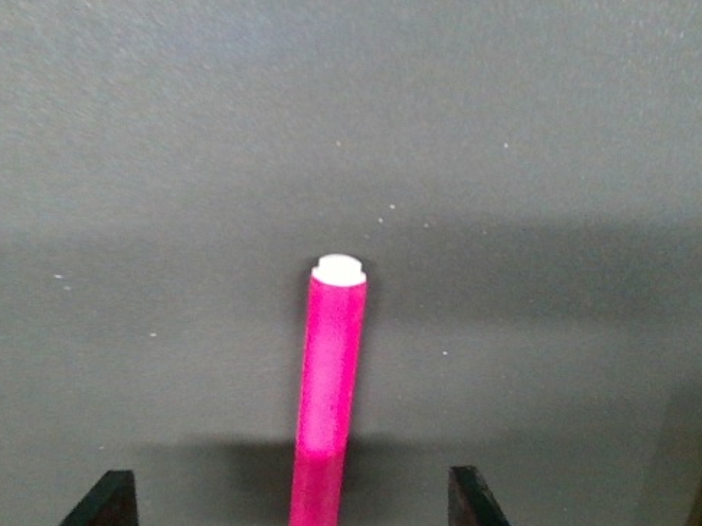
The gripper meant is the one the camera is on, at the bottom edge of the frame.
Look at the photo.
how far should the hand go to the side and up or down to be in front of the pink marker seen at x=329, y=433

1.0 cm to the right; 2.1 cm up.

How far to go forward till I'm level with the pink marker seen at x=329, y=433?

Roughly 0.6 cm.

